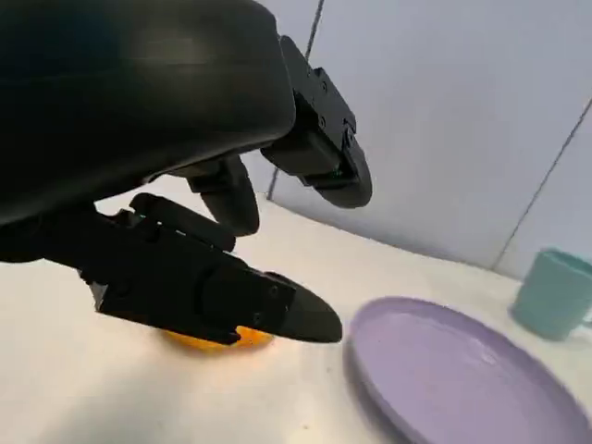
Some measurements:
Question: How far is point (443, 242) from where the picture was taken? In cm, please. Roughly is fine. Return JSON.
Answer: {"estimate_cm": 62}

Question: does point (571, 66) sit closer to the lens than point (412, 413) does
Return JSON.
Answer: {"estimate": false}

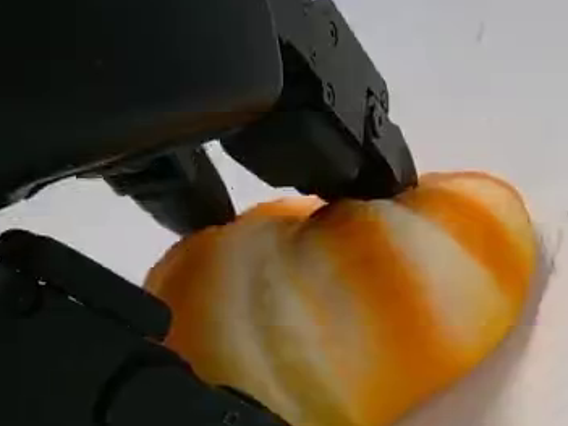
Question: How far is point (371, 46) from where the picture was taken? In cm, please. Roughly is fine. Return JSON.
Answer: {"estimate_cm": 36}

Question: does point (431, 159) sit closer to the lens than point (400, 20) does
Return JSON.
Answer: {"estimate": true}

